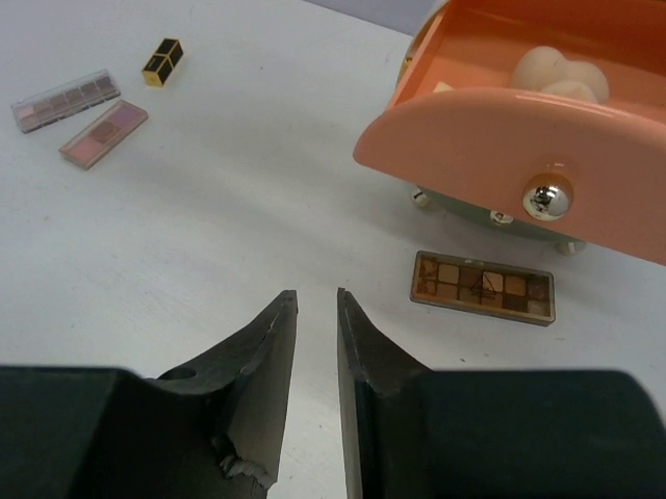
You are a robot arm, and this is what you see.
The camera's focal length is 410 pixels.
> Tell me: the surface at <236, 481> or the surface at <504, 313>, which is nearer the camera?
Closer: the surface at <236, 481>
> How much is the distance from the surface at <81, 285> to the surface at <467, 186>, in centimeters? A rough figure will do.
My estimate is 38 cm.
> Estimate how far from the lens the surface at <120, 353> is. Answer in centimeters. A rough figure will do.
Close to 37 cm.
> Find the real distance, not the image one, between the surface at <118, 93> and the surface at <236, 481>. Answer in centimeters. A rough figure will do.
Approximately 61 cm.
